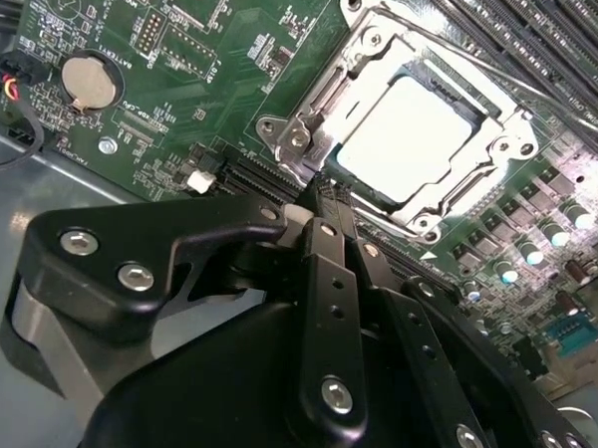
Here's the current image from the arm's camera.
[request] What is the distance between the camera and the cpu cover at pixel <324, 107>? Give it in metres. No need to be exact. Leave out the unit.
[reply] 0.15
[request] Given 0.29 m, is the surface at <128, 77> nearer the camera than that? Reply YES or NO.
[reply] YES
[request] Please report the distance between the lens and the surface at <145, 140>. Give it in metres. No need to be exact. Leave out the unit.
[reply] 0.17
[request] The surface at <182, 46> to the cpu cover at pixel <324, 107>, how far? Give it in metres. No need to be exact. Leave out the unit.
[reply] 0.06
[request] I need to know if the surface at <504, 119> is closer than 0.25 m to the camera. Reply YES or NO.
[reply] YES
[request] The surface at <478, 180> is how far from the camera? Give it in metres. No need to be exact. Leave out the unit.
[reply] 0.17
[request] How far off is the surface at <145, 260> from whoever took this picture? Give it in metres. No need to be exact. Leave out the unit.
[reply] 0.07
